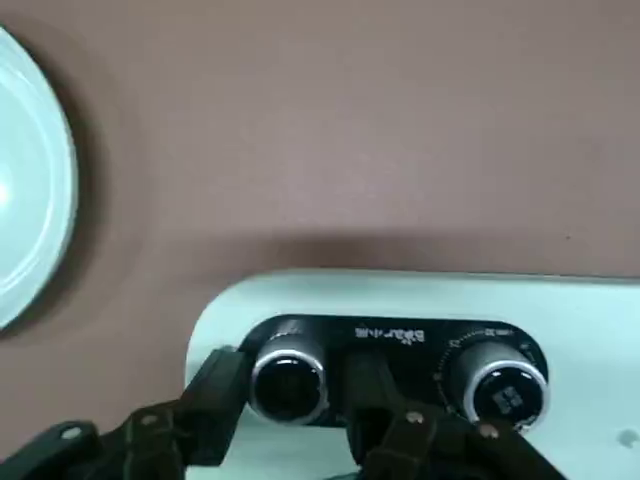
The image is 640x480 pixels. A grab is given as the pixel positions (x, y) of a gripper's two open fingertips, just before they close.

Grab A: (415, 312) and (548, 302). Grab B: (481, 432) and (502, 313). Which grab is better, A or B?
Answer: B

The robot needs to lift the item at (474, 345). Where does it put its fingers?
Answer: [[491, 434], [494, 315]]

